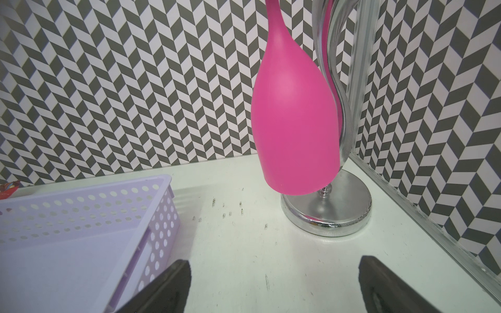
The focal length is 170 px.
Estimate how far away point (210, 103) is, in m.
0.427
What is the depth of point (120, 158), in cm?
44.8
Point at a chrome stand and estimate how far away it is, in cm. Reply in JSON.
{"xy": [325, 216], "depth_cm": 25.7}
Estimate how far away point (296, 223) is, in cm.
27.0
